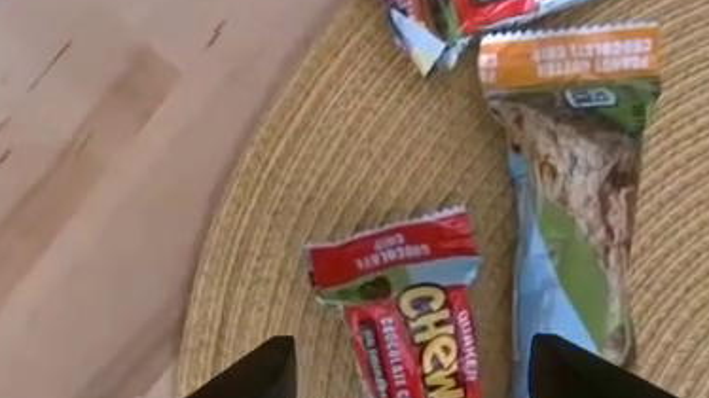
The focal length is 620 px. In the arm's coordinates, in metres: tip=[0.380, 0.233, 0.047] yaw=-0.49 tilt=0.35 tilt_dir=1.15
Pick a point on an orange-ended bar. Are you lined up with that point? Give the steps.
Orange-ended bar: pixel (556, 213)
Where the gripper would land: (401, 327)
Gap right in the image ≈ 0.036 m
Gap up in the image ≈ 0.028 m
Image right, in the arm's axes = (cos(yaw), sin(yaw)) = (cos(-0.49), sin(-0.49)) = (0.882, -0.471)
Image up, in the arm's axes = (-sin(yaw), cos(yaw)) = (0.471, 0.882)
Move = gap right × image right + gap up × image up = 0.036 × (0.882, -0.471) + 0.028 × (0.471, 0.882) = (0.045, 0.008) m
Goal = tip + move = (0.380, 0.233) + (0.045, 0.008) = (0.425, 0.241) m
Length of the move = √(0.045² + 0.008²) = 0.046 m
Lined up (within 0.02 m)? 0.046 ≥ 0.02, so no
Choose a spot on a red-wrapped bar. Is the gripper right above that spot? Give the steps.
Red-wrapped bar: pixel (414, 393)
Where the gripper would land: (401, 327)
Gap right in the image ≈ 0.004 m
Gap up in the image ≈ -0.015 m
Image right, in the arm's axes = (cos(yaw), sin(yaw)) = (cos(-0.49), sin(-0.49)) = (0.882, -0.471)
Image up, in the arm's axes = (-sin(yaw), cos(yaw)) = (0.471, 0.882)
Move = gap right × image right + gap up × image up = 0.004 × (0.882, -0.471) + (-0.015) × (0.471, 0.882) = (-0.004, -0.015) m
Goal = tip + move = (0.380, 0.233) + (-0.004, -0.015) = (0.376, 0.218) m
Length of the move = √((-0.004)² + (-0.015)²) = 0.016 m
Lined up (within 0.02 m)? 0.016 < 0.02, so yes
